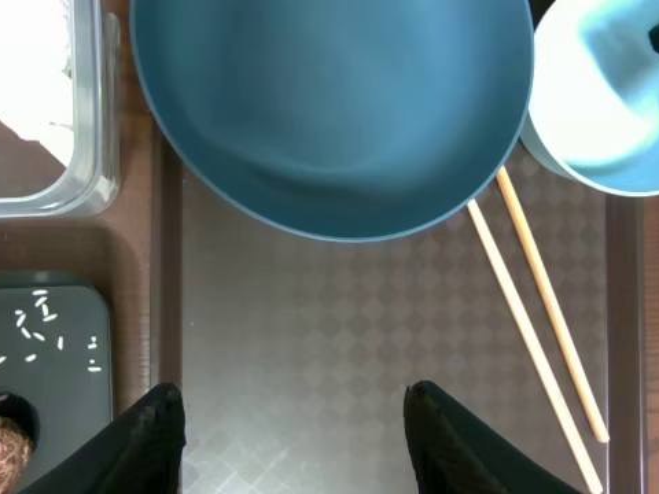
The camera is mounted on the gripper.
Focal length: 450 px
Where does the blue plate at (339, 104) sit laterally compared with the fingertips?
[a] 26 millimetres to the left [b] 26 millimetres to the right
[b]
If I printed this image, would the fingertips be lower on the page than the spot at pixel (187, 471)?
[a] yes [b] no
[b]
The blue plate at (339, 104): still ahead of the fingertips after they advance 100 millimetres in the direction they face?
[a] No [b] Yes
[b]
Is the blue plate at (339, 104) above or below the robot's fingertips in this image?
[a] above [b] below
[a]
